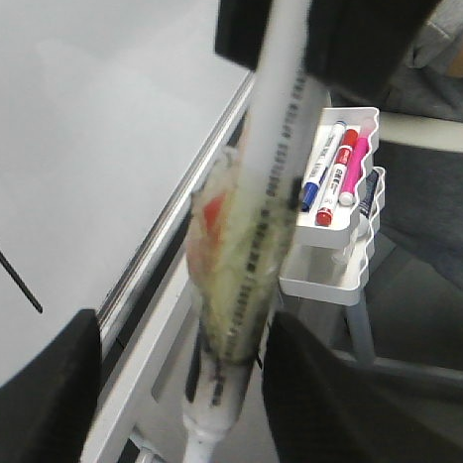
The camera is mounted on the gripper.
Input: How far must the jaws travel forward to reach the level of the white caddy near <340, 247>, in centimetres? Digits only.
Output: 30.2
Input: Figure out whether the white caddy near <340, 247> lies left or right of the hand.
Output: right
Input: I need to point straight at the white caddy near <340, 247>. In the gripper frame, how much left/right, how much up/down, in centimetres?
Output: right: 14.6; down: 11.9
